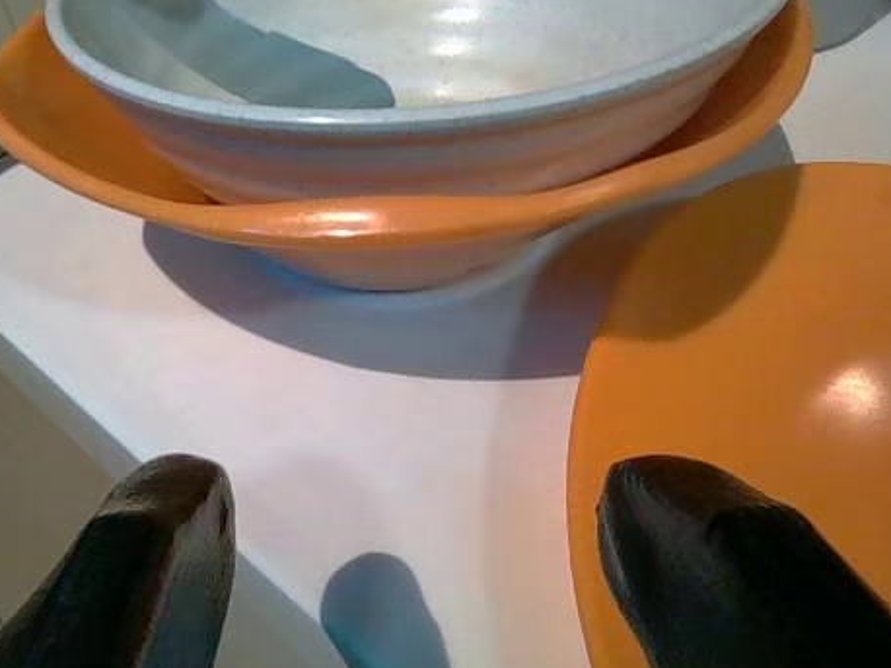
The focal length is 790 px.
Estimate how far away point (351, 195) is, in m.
0.134
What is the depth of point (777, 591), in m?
0.069
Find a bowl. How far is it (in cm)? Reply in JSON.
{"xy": [288, 80], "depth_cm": 23.5}
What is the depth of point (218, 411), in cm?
18.8
